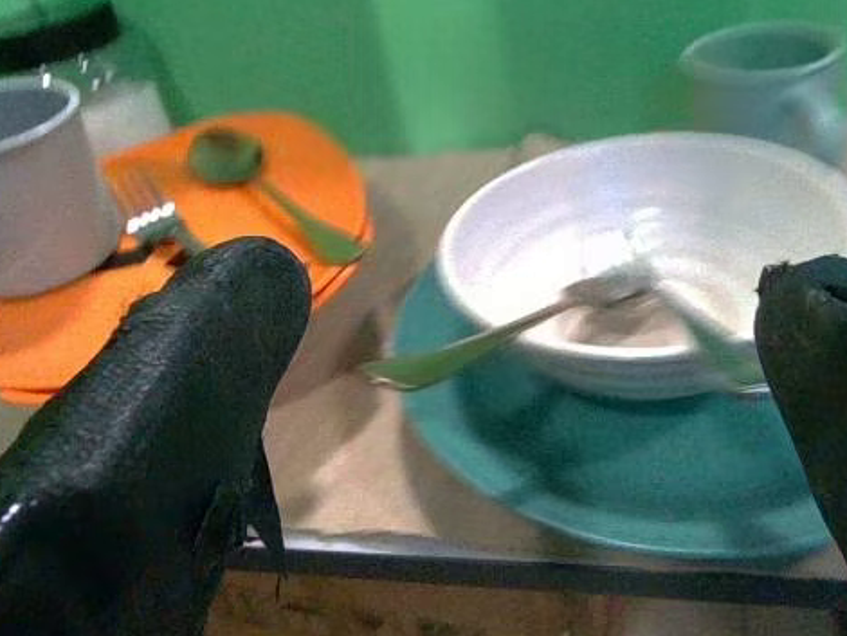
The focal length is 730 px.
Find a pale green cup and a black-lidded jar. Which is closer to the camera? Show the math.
Pale green cup: pixel (770, 85), depth ≈ 37.2 cm
Black-lidded jar: pixel (58, 58), depth ≈ 46.5 cm
Depths: 37.2 < 46.5
Answer: pale green cup
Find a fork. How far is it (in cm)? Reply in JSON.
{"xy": [509, 330], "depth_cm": 23.3}
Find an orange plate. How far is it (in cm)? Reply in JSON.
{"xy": [305, 163], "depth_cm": 40.8}
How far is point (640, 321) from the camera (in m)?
0.31
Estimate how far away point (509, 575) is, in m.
0.25
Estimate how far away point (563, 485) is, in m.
0.24
